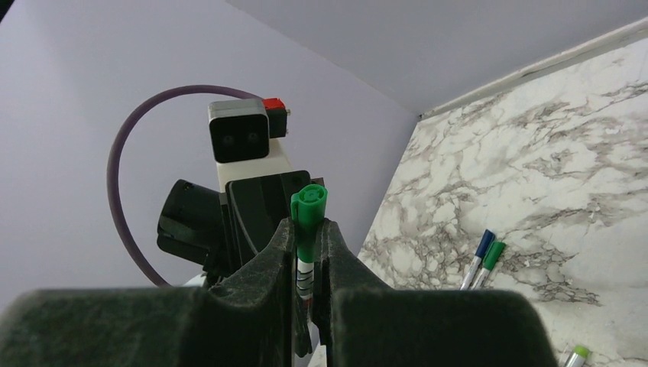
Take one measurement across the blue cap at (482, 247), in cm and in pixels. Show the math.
Real size ≈ 3.9 cm
Edges: (478, 257), (491, 231)
Apparent size = √((491 − 478)² + (257 − 231)²) = 29 px
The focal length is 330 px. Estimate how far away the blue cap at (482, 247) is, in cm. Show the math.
Depth = focal length × real size ÷ apparent size = 330 × 3.9 ÷ 29 = 44.4 cm
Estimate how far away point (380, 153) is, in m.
0.894
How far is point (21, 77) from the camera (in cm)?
66.5
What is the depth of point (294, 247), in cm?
10.6
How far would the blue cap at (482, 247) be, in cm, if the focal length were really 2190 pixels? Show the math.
Depth = focal length × real size ÷ apparent size = 2190 × 3.9 ÷ 29 = 294.5 cm
